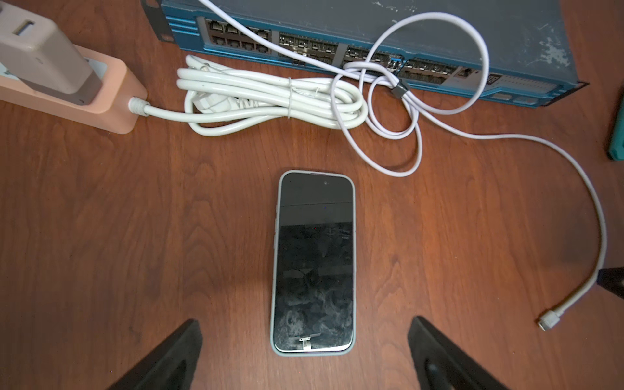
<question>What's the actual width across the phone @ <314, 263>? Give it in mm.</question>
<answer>Close to 74 millimeters.</answer>
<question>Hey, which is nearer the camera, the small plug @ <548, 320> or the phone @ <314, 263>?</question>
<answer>It looks like the phone is nearer.</answer>
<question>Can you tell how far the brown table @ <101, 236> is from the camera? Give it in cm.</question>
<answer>18.1 centimeters.</answer>
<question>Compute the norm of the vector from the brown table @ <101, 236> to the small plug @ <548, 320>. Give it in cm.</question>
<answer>roughly 43.8 centimeters</answer>
